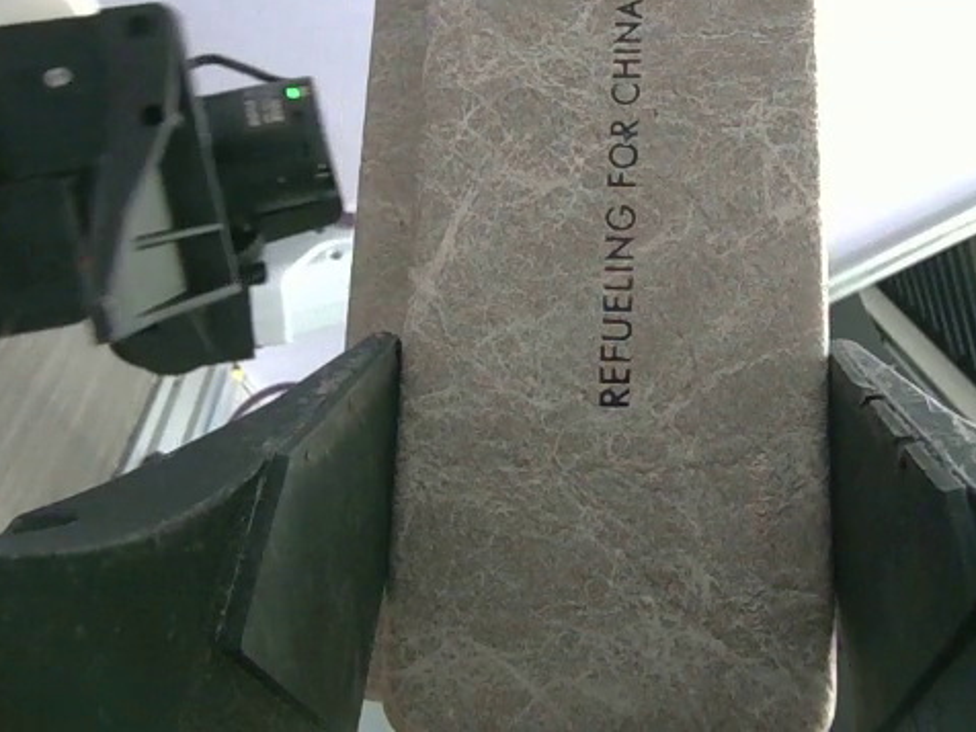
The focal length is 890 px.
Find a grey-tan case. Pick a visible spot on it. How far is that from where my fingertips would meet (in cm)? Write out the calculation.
Where the fingertips would meet: at (606, 352), depth ≈ 14.9 cm
Grey-tan case: at (612, 597), depth ≈ 12.5 cm
Forward = object depth - fingertip depth = 12.5 - 14.9 = -2.4 cm
Right of the fingertips ≈ 0.1 cm
Down from the fingertips ≈ 3.2 cm
Distance = √(forward² + right² + down²) = √((-2.4)² + 0.1² + 3.2²) = 4.0 cm
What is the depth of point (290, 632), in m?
0.09
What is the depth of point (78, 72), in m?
0.29
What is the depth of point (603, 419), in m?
0.13
